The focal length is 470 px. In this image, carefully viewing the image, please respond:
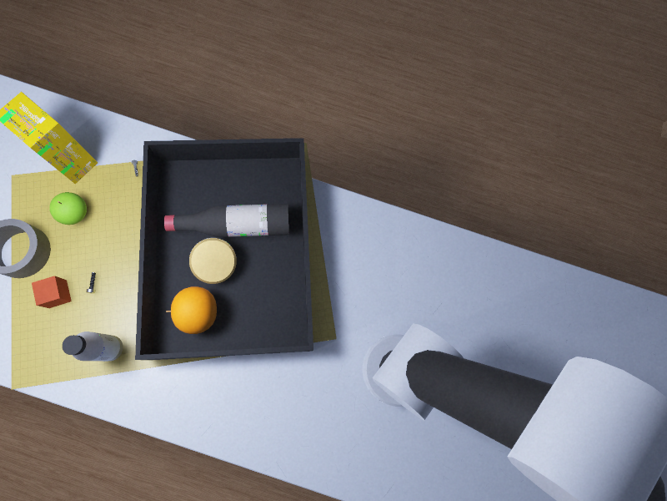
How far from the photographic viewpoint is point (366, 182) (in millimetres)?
1790

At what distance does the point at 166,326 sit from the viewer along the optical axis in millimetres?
877

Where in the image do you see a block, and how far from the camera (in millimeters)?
(51, 292), 836 millimeters

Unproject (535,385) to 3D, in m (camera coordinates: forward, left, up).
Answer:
(0.461, -0.198, -0.132)

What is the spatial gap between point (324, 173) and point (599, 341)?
44.25 inches

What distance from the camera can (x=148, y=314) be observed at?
849 millimetres

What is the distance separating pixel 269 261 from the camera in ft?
3.018

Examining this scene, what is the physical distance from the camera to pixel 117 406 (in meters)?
0.845

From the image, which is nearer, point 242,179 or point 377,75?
point 242,179

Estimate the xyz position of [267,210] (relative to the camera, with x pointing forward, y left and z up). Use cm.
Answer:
(88.4, 12.4, 7.6)

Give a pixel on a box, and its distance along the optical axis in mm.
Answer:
(46, 137), 788 mm

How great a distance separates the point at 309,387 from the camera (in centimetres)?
87.6

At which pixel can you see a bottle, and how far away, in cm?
[92, 346], 75.2 cm

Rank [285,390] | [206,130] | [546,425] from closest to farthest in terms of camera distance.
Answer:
[546,425] < [285,390] < [206,130]

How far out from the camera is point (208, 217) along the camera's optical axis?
0.874 meters

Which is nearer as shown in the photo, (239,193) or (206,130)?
(239,193)

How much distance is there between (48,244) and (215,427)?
467mm

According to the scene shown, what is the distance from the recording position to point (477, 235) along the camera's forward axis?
3.180 ft

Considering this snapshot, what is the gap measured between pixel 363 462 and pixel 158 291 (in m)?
0.491

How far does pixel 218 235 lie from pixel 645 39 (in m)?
2.134
